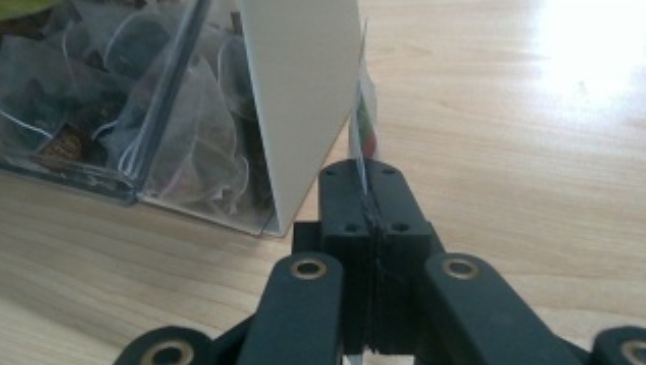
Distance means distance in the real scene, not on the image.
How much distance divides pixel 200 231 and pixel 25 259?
0.318ft

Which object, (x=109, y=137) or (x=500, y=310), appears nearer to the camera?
(x=500, y=310)

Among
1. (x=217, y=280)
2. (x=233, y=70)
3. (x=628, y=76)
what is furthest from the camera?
(x=628, y=76)

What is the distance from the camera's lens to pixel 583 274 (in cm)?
17.3

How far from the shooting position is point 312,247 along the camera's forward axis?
3.52 inches

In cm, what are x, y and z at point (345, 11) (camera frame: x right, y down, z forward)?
(1.2, -9.2, 23.4)

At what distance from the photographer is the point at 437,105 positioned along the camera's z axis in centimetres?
25.3

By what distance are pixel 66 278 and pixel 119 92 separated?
96 millimetres

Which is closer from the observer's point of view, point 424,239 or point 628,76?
point 424,239

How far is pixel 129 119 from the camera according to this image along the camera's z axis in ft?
0.589

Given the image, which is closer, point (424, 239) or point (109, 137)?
point (424, 239)

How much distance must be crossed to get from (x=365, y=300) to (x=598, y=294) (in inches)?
5.01

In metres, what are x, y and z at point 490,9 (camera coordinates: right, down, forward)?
(0.119, -0.123, 0.311)

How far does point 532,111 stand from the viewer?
0.235m

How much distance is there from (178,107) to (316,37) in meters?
0.087

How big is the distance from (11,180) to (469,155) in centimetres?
28.0

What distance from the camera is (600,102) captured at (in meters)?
0.230

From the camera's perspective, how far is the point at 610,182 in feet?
0.647

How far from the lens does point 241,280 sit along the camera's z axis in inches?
7.85

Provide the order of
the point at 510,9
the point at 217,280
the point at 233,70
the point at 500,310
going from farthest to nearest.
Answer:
the point at 510,9 > the point at 217,280 > the point at 233,70 > the point at 500,310

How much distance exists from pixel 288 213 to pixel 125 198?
91 millimetres

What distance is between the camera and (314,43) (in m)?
0.207

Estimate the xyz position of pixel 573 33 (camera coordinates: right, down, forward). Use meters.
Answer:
(0.156, -0.093, 0.273)
